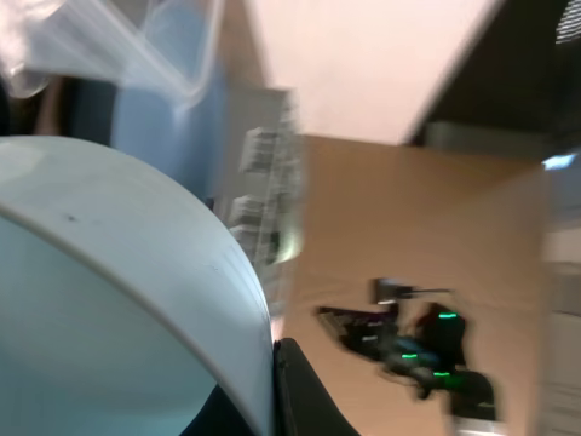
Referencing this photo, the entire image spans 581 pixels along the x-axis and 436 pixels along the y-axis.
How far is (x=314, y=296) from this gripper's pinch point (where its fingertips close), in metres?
1.058

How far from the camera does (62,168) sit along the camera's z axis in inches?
2.87

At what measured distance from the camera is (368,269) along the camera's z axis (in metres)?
1.137

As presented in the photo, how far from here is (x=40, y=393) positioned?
0.121 meters

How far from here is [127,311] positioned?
0.394 feet

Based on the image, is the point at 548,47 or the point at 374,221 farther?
the point at 374,221

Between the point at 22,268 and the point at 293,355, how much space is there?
89 mm

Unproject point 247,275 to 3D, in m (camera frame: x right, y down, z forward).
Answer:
(-0.011, 0.015, 0.102)

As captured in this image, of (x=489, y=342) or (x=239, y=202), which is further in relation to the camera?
(x=489, y=342)

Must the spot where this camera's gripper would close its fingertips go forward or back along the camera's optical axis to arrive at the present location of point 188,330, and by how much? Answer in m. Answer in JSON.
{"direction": "back", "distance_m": 0.034}

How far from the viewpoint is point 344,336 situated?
582 mm

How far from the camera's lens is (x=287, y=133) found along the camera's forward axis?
1.813ft

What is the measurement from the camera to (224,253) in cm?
9.4

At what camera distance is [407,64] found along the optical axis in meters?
0.801

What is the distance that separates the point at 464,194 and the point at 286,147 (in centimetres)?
76.4

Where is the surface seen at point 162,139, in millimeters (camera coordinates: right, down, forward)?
(-125, -76, 377)

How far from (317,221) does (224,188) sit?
657 mm

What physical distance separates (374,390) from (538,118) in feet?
2.860

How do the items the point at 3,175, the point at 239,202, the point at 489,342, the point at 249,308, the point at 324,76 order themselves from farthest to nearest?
the point at 489,342 > the point at 324,76 > the point at 239,202 > the point at 249,308 > the point at 3,175

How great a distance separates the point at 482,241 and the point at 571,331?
1.815m

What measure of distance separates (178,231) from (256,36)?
0.701 meters

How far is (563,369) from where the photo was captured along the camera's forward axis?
2407mm

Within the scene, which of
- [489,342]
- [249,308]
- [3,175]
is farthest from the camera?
[489,342]

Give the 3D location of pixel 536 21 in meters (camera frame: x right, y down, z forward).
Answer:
(0.479, -0.384, 0.795)

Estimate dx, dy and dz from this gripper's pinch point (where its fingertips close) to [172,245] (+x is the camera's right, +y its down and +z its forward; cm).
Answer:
(-1.6, -2.9, -1.9)

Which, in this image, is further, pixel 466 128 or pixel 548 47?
pixel 466 128

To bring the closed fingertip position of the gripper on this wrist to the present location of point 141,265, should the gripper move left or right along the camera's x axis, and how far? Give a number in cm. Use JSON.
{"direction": "left", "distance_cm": 1.7}
